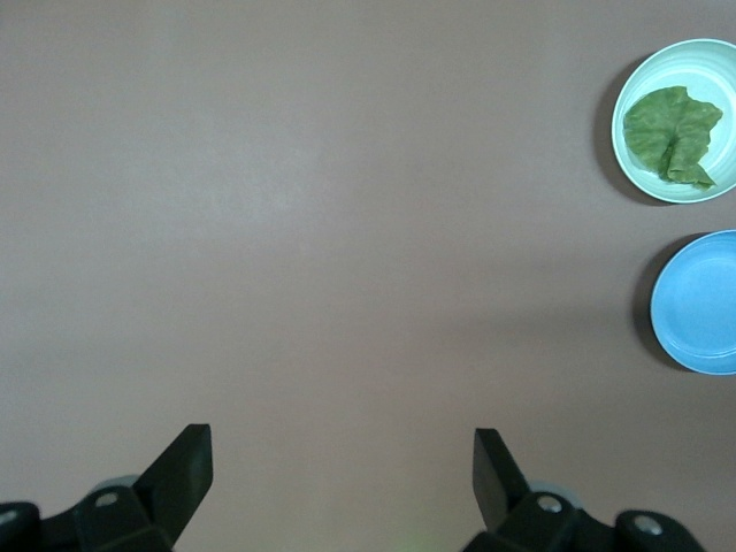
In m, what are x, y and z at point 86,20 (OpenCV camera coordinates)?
(-0.378, -0.346, 0.586)

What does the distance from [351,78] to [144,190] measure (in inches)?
12.71

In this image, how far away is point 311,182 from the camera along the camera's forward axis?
1.989 feet

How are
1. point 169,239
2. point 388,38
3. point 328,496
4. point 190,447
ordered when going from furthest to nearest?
1. point 328,496
2. point 169,239
3. point 388,38
4. point 190,447

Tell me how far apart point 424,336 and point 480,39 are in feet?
1.312

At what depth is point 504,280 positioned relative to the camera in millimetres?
615

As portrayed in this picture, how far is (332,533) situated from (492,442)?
645mm

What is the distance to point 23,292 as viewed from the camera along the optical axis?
25.26 inches

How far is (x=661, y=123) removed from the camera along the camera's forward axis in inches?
22.37

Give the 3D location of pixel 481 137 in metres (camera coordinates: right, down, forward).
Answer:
(0.145, -0.190, 0.590)

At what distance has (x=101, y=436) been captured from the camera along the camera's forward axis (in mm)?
669

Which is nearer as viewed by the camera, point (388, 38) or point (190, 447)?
point (190, 447)

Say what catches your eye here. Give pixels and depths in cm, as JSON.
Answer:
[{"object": "leaf", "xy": [671, 135], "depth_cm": 56.9}]

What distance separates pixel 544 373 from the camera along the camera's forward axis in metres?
0.631

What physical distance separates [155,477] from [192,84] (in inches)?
23.64

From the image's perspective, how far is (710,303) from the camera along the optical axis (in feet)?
1.972

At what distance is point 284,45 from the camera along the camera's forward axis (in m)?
0.582

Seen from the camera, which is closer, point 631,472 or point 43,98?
point 43,98
